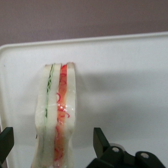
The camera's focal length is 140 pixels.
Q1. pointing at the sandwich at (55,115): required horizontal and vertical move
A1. 2 millimeters to the right, then 20 millimeters up

